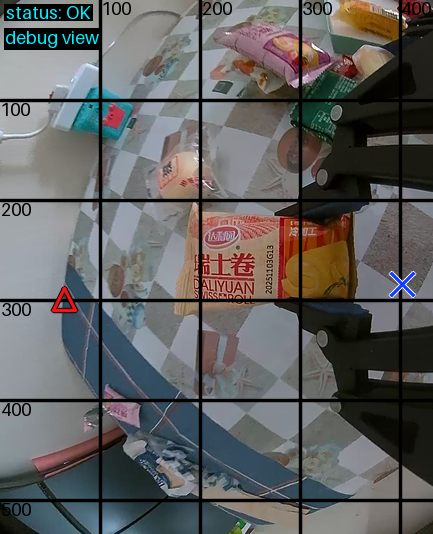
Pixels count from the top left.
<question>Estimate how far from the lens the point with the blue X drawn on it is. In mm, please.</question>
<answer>The depth is 133 mm.</answer>
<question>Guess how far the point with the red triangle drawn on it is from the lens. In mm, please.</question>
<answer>441 mm.</answer>
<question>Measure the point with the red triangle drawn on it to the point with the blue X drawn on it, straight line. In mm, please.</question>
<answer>Looks like 606 mm.</answer>
